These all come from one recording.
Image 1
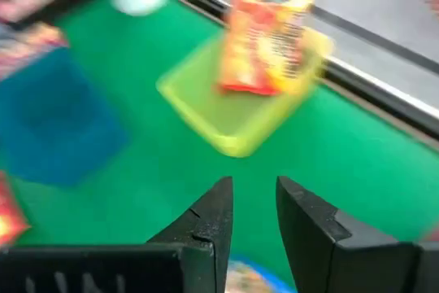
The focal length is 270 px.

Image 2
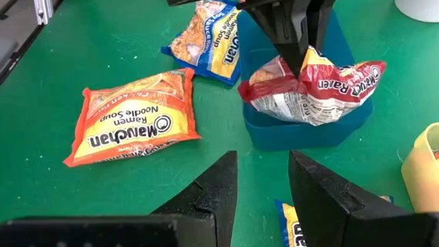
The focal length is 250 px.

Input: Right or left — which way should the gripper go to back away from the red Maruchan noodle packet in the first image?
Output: right
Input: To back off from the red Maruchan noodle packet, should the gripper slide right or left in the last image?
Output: left
